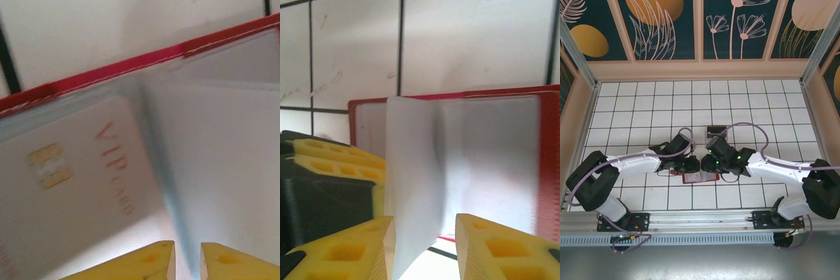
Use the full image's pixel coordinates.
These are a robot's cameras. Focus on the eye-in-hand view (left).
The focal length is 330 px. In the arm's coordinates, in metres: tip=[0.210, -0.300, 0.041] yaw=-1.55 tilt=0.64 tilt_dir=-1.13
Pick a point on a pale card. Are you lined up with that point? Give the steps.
Pale card: pixel (45, 195)
Going straight down, the gripper lands at: (147, 223)
Gap right in the picture ≈ -0.032 m
Gap up in the picture ≈ 0.017 m
Picture right, in the arm's axes = (cos(yaw), sin(yaw)) = (cos(-1.55), sin(-1.55)) = (0.021, -1.000)
Picture up, in the arm's axes = (-sin(yaw), cos(yaw)) = (1.000, 0.021)
Move = gap right * picture right + gap up * picture up = -0.032 * (0.021, -1.000) + 0.017 * (1.000, 0.021) = (0.016, 0.032) m
Target = tip + move = (0.210, -0.300) + (0.016, 0.032) = (0.226, -0.268) m
Length of the move = sqrt(0.016^2 + 0.032^2) = 0.036 m
Lined up (within 0.02 m)? 0.036 >= 0.02, so no
